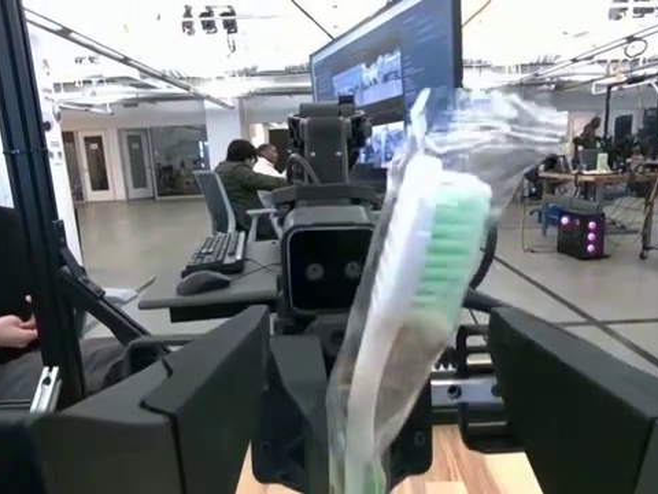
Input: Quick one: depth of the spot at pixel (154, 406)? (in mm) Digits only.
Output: 62
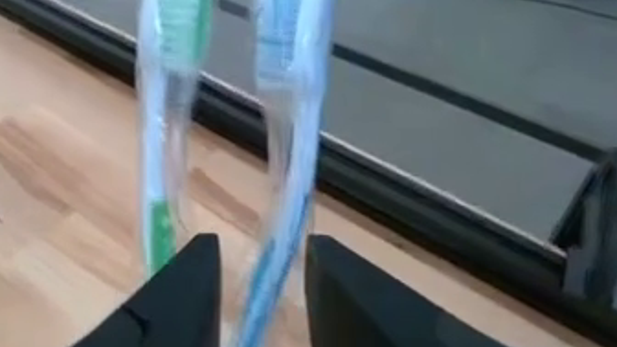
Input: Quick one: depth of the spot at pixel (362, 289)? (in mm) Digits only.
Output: 84
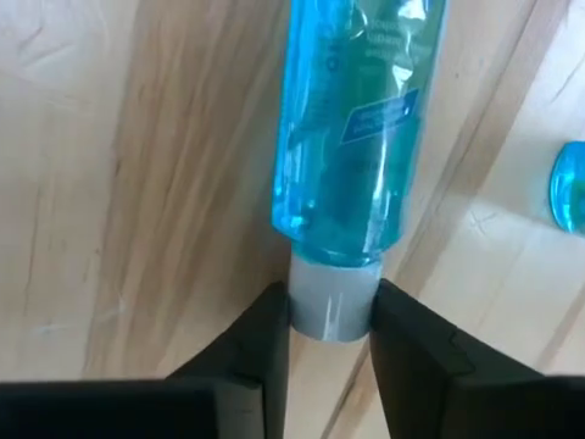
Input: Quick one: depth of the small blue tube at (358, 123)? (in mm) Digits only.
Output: 81
